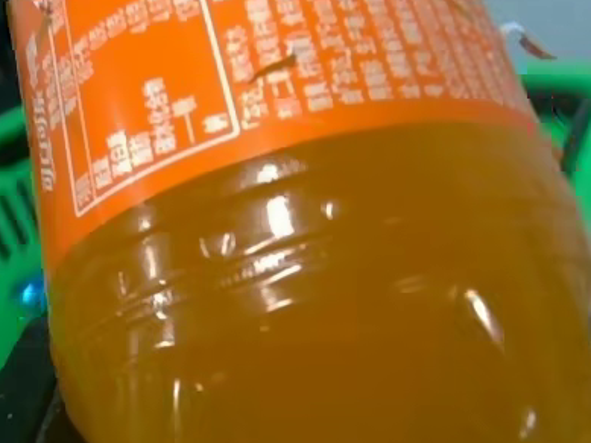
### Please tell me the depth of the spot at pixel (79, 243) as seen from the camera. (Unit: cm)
About 6.1 cm from the camera.

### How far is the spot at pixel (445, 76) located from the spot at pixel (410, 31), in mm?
I get 6 mm.

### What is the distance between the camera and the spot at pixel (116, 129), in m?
It's roughly 0.061 m from the lens.

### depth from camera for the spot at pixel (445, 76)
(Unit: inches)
Roughly 2.5 in.

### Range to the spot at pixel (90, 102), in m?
It's about 0.064 m away.

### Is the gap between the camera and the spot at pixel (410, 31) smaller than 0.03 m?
No

